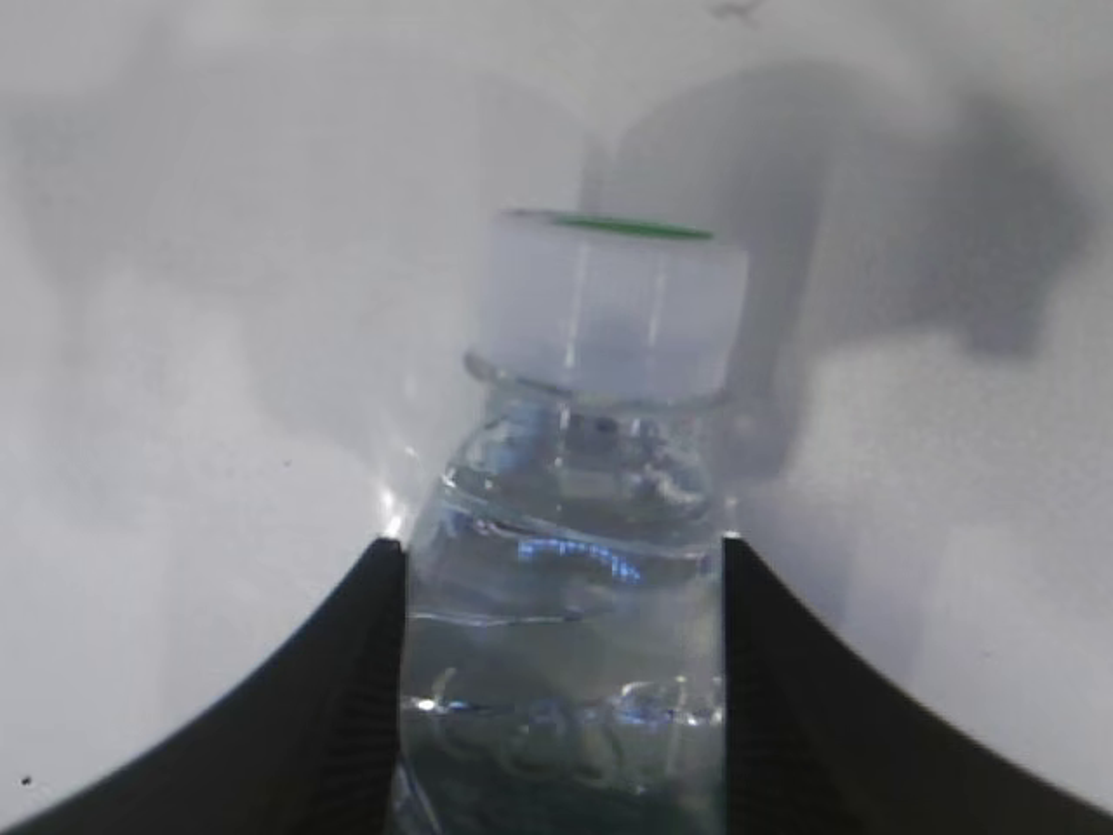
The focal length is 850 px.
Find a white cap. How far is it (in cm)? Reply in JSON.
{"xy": [609, 301], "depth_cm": 13.2}
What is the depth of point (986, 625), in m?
0.142
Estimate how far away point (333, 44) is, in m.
0.124
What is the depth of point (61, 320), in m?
0.144
